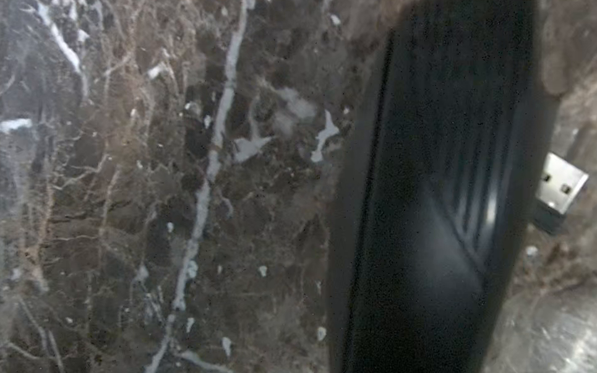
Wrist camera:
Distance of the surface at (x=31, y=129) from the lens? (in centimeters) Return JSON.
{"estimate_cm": 24.5}

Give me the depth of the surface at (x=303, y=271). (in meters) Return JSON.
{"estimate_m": 0.166}

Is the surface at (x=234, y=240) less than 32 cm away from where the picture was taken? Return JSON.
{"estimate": true}

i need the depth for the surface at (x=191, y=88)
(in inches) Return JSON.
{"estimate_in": 7.0}

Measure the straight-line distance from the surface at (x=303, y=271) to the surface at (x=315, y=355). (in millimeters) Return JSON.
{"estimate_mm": 33}

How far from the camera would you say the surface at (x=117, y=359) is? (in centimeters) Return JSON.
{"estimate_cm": 24.7}

